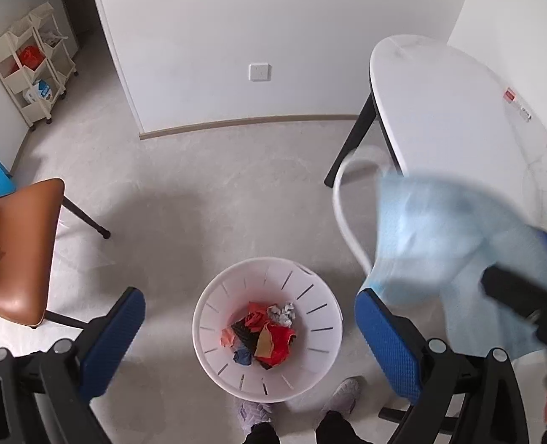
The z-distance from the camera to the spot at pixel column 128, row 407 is 677 millimeters.
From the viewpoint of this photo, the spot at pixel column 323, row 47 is 962 millimeters away.
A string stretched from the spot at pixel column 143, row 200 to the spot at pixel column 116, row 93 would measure 989 millimeters.
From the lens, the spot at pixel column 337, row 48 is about 974 millimeters away.
